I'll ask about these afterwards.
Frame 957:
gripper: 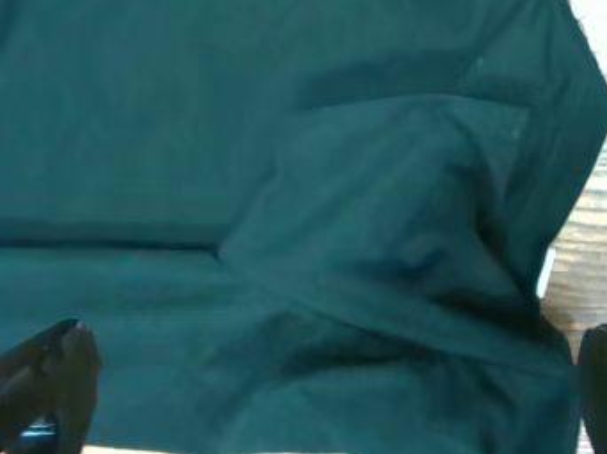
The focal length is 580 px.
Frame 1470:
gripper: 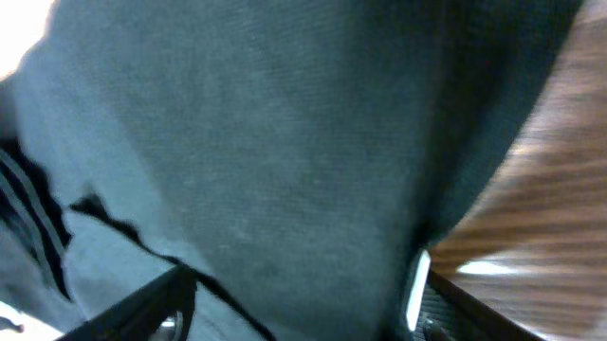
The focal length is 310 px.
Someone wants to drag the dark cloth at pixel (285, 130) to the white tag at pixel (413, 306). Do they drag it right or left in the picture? right
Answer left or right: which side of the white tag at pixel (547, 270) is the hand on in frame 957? left
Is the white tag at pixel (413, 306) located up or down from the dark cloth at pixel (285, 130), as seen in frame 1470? down
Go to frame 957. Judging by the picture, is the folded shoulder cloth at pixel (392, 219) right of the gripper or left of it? right
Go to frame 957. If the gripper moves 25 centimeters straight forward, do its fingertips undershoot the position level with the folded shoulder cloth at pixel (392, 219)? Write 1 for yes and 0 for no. 0
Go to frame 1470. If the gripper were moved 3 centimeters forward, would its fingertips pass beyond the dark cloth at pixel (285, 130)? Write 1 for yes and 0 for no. 1
